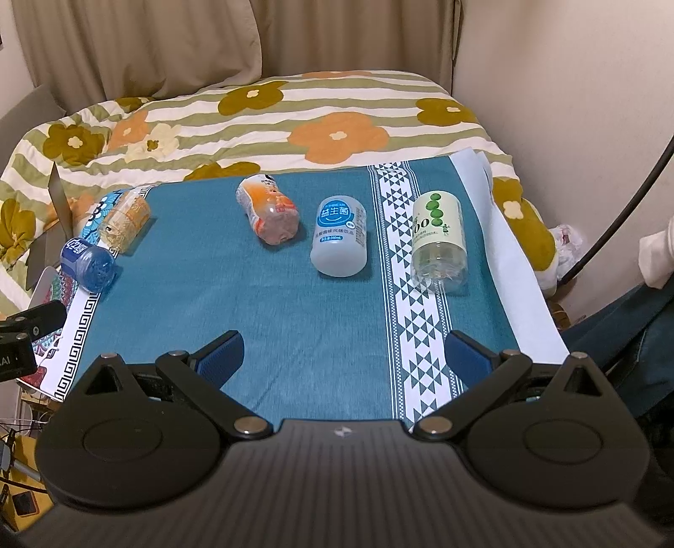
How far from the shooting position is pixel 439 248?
31.3 centimetres

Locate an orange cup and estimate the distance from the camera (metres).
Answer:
(269, 215), 0.353 metres

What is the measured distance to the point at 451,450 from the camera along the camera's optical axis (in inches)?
1.89

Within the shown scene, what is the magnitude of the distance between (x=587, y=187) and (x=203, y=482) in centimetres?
90.2

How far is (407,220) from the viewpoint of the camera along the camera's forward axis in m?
0.414

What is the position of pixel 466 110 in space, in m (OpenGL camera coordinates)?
(0.441, 0.522, -0.956)

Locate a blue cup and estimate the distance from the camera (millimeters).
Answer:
(86,261), 318 millimeters

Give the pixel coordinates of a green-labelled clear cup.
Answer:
(438, 240)

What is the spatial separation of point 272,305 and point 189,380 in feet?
0.895

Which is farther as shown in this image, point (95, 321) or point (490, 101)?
point (490, 101)

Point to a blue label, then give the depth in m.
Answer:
[334, 213], 0.341 m

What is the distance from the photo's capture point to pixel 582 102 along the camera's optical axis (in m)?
0.552

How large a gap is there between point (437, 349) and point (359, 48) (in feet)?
4.772

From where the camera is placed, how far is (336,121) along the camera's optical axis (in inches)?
36.39

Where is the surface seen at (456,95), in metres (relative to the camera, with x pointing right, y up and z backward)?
(0.548, 0.778, -1.285)

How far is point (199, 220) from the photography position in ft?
1.415

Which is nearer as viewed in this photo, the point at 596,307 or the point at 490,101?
the point at 596,307

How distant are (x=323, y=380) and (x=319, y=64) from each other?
4.837ft

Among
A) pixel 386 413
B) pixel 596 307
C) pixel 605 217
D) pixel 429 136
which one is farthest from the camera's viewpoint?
pixel 429 136

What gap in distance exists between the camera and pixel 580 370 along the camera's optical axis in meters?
0.068

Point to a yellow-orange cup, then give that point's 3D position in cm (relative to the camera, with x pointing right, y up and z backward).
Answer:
(124,219), at (-31.6, 5.7, -37.5)

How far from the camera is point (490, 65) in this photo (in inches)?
37.02

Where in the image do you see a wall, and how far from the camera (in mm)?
[568, 105], 611 mm
